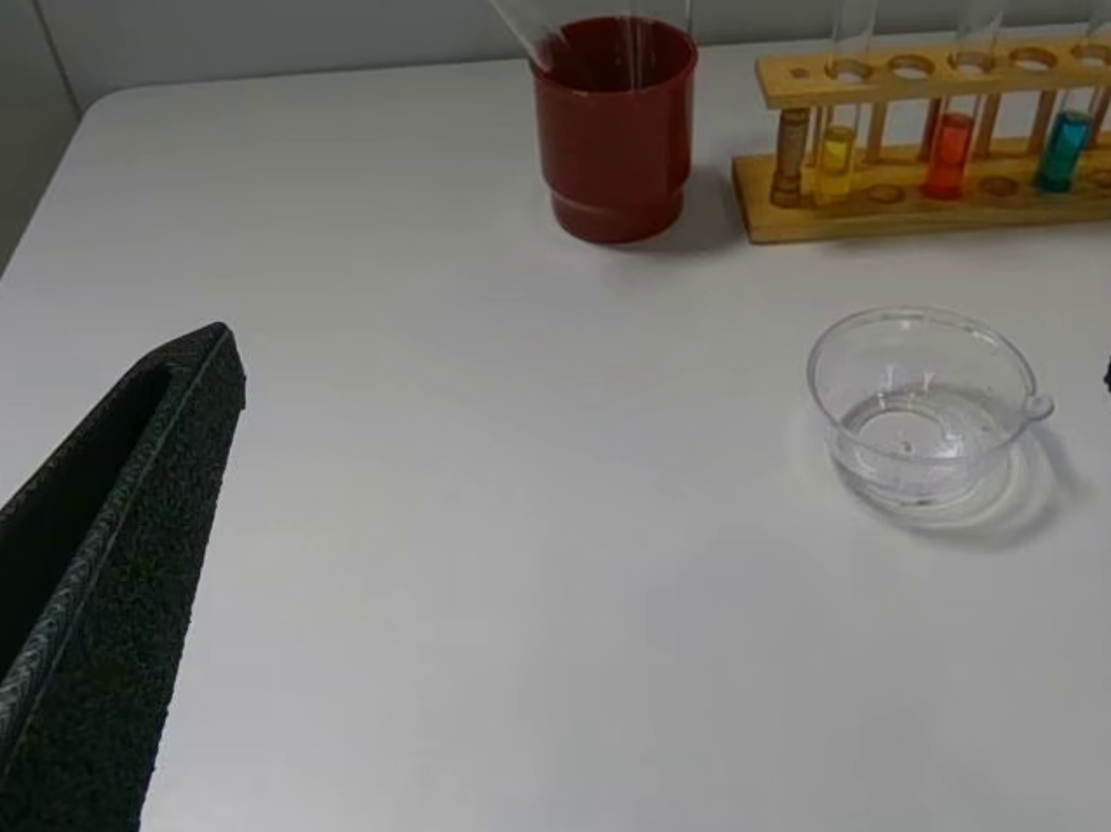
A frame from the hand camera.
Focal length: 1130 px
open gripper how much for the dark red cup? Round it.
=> Looks like 7 cm.
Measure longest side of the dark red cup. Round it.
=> Estimated 11 cm.
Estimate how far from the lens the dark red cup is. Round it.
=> Close to 53 cm.
